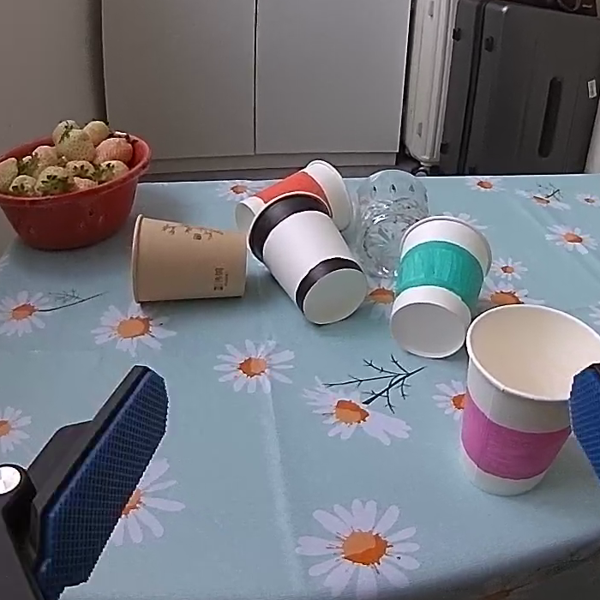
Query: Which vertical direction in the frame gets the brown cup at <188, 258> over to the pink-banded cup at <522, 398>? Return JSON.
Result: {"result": "down"}
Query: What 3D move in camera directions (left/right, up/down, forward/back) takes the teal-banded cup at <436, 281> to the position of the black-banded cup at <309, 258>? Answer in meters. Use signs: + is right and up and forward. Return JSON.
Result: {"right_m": -0.090, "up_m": 0.014, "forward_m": 0.024}
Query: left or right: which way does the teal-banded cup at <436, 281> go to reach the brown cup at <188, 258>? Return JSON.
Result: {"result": "left"}
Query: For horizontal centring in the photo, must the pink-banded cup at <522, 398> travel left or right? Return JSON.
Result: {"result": "left"}
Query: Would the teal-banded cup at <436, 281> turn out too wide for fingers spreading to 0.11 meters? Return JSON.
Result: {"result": false}
